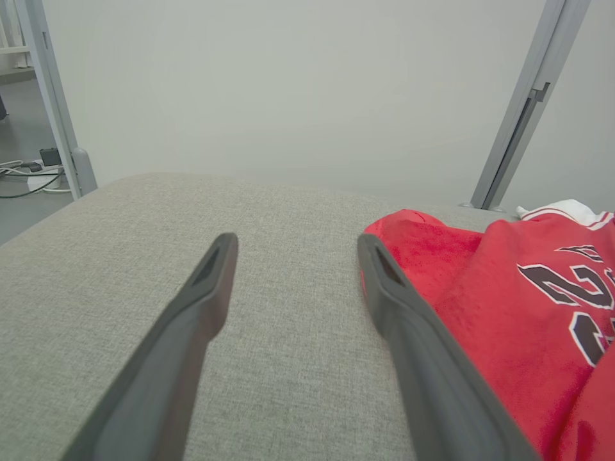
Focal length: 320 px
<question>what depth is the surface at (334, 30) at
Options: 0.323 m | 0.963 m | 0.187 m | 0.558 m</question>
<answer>0.558 m</answer>
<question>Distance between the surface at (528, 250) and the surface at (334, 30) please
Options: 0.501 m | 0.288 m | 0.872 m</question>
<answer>0.501 m</answer>
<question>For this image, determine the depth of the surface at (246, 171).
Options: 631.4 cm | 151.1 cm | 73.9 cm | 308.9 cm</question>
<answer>73.9 cm</answer>
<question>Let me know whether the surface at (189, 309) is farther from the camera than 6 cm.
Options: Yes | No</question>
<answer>Yes</answer>
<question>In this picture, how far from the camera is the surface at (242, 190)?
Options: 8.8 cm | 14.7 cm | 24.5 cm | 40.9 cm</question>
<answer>40.9 cm</answer>
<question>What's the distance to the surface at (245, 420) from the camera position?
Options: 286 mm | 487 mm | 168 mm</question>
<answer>168 mm</answer>
